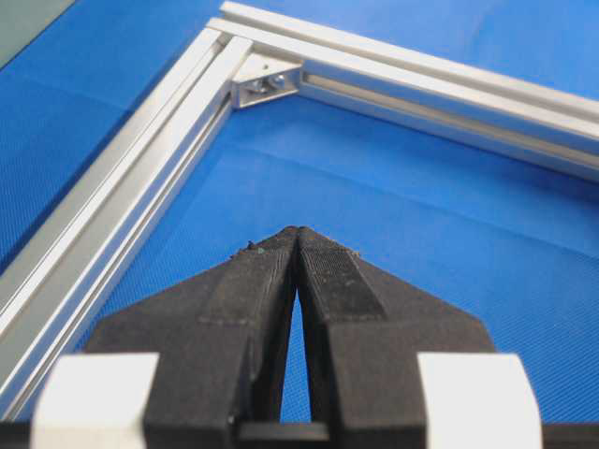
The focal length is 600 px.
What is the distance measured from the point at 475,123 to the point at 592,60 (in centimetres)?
12.5

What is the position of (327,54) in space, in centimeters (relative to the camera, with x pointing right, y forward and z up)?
(2.1, 32.2, 9.0)

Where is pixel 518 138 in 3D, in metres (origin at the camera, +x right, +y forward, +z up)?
(0.120, 0.310, 0.042)

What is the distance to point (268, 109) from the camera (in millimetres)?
331

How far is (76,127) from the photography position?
1.028 ft

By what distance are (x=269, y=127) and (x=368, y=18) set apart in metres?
0.125

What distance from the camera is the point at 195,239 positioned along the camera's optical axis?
10.77 inches

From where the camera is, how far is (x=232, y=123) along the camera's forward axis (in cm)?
32.2

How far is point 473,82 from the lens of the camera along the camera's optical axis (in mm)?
313

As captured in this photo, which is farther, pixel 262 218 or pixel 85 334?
pixel 262 218

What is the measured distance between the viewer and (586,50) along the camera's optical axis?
0.384m

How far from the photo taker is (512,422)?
0.062m

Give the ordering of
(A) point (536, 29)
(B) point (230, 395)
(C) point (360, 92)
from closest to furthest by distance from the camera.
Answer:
(B) point (230, 395)
(C) point (360, 92)
(A) point (536, 29)

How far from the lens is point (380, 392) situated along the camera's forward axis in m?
0.066

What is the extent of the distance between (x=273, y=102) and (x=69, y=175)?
0.117 metres

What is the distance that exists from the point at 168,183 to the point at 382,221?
0.341 ft

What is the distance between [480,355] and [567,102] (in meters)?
0.273

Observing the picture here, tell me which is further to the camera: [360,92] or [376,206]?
[360,92]

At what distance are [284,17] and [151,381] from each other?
1.002ft

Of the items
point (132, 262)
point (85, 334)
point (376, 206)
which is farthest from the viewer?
point (376, 206)

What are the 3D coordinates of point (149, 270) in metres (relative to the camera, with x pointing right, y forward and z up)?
(-0.061, 0.262, -0.022)

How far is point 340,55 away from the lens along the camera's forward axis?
0.323 metres

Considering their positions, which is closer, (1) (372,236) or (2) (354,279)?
(2) (354,279)
